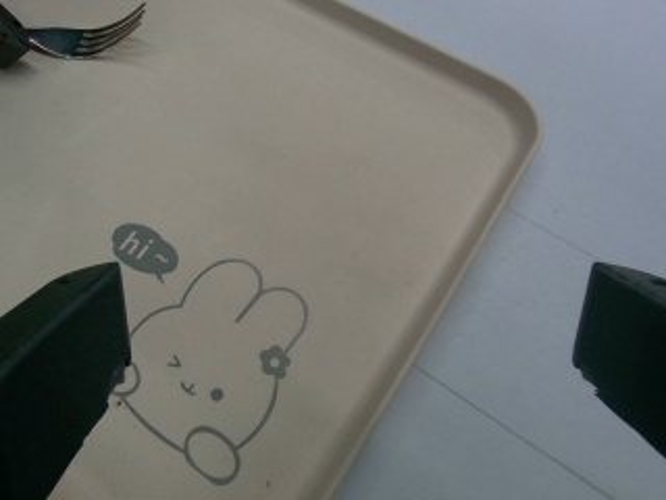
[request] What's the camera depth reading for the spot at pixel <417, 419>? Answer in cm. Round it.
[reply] 17 centimeters
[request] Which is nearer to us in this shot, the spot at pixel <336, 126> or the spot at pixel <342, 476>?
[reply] the spot at pixel <342, 476>
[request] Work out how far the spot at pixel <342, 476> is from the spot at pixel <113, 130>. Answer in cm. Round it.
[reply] 19 centimeters
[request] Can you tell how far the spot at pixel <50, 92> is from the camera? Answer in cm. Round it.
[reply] 22 centimeters
